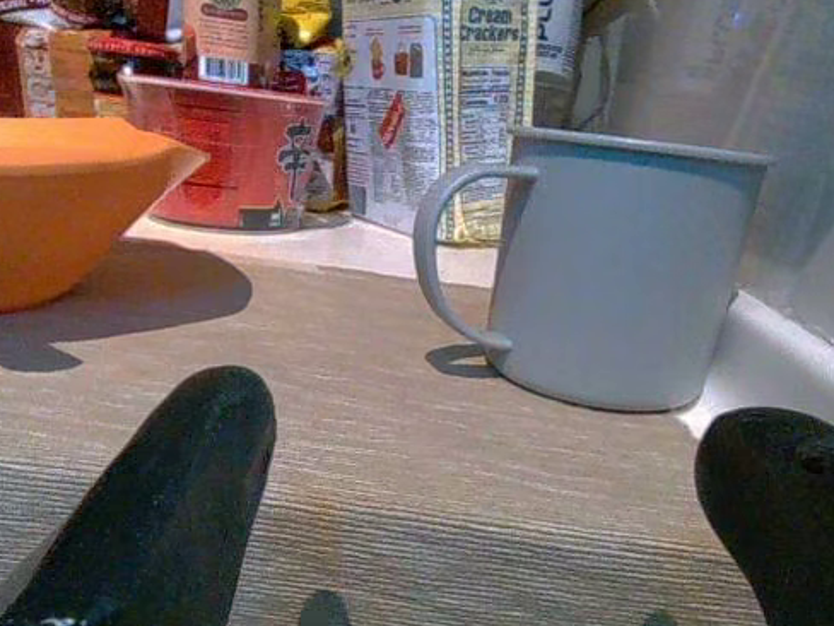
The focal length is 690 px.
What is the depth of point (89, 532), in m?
0.063
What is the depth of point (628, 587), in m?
0.148
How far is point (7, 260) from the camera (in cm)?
20.9
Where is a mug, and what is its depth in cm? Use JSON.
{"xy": [621, 245], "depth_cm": 19.9}
